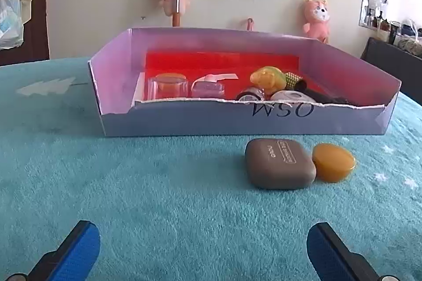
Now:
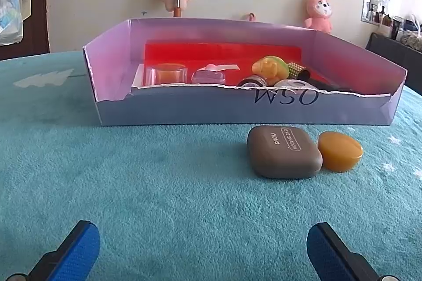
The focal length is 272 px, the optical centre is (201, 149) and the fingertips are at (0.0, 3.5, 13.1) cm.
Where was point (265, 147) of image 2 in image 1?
[262, 160]
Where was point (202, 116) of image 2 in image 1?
[202, 128]
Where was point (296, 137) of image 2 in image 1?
[291, 150]
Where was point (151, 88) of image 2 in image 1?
[154, 102]
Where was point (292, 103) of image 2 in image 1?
[288, 115]
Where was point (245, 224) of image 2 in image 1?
[243, 233]
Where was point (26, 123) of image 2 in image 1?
[31, 133]
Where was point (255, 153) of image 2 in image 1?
[252, 165]
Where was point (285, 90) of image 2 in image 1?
[282, 104]
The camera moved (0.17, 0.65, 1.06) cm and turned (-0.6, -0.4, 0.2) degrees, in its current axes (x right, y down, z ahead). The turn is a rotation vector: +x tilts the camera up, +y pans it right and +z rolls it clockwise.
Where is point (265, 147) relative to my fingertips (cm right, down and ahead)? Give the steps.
In image 1: (262, 160)
Lens distortion: small
Corrected for the turn = (262, 160) rotated by (0.6, 0.4, -0.2) degrees = (264, 157)
Shift in y = 157 − 147 = 10 px
Pixels from centre = 157 − 149 = 8 px
Depth = (focal length × move down − pixels from centre × move ahead) ÷ shift = (272 × 0.65 − 8 × 1.06) ÷ 10 = (176.8 − 8.48) ÷ 10 = 168.32 ÷ 10 = 16.8 cm
Right of the camera = (x − centre x) × depth ÷ focal length = (265 − 201) × 16.8 ÷ 272 = 4.0 cm
Down from the camera = (y − centre y) × depth ÷ focal length = (147 − 149) × 16.8 ÷ 272 = -0.1 cm
Offset = (right, down, depth) − fingertips = (4.0, -0.1, 16.8) − (0.0, 3.5, 13.1) = (4.0, -3.6, 3.7) cm
Would the fingertips close on that exact spot? no
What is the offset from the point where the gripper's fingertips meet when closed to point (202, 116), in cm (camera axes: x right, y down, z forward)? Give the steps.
In image 1: (202, 128)
Lens distortion: small
Corrected for the turn = (202, 128) rotated by (0.6, 0.4, -0.2) degrees = (204, 125)
Shift in y = 125 − 116 = 9 px, too small to triangulate
Estimated depth ≈ 21.9 cm
Right of the camera = (x − centre x) × depth ÷ focal length = (202 − 201) × 21.9 ÷ 272 = 0.1 cm
Down from the camera = (y − centre y) × depth ÷ focal length = (116 − 149) × 21.9 ÷ 272 = -2.7 cm
Offset = (right, down, depth) − fingertips = (0.1, -2.7, 21.9) − (0.0, 3.5, 13.1) = (0.1, -6.2, 8.8) cm
Would the fingertips close on that exact spot? no
